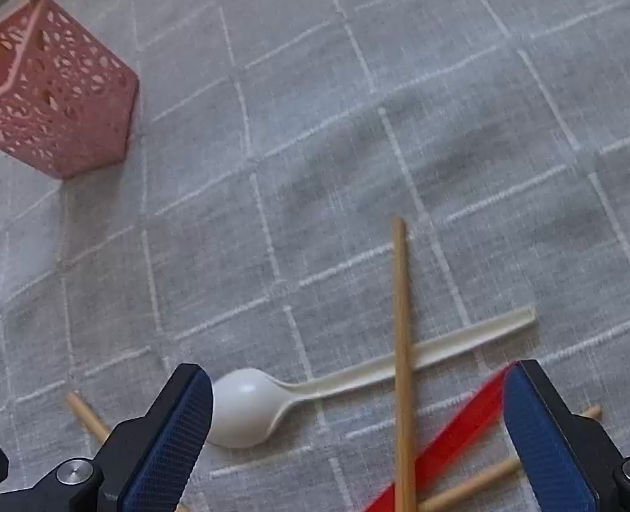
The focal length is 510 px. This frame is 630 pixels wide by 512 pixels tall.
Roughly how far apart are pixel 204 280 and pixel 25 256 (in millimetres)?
161

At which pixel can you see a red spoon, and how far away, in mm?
(426, 461), 185 mm

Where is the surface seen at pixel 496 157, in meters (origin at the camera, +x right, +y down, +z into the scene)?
(0.077, -0.041, 0.203)

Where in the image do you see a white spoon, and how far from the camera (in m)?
(249, 405), 0.208 m

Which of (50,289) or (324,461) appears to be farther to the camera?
(50,289)

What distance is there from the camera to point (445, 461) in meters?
0.183

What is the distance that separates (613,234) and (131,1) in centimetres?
36.4

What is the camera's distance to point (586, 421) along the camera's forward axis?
0.070 m

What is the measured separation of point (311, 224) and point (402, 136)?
5.7 cm

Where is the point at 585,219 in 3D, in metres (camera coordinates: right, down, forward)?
(0.108, -0.014, 0.183)

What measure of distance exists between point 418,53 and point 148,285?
181mm

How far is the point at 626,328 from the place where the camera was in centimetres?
16.8

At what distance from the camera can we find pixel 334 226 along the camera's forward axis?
0.226 m

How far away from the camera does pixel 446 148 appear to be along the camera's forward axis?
212 millimetres

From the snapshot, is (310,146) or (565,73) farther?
(310,146)

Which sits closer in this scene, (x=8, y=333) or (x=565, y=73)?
(x=565, y=73)

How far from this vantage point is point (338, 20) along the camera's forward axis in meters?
0.258

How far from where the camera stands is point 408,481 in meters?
0.178

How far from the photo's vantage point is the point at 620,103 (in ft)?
0.608

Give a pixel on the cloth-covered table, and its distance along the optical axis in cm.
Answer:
[494,43], 21.6 cm

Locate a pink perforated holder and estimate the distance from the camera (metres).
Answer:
(48, 99), 0.241 metres
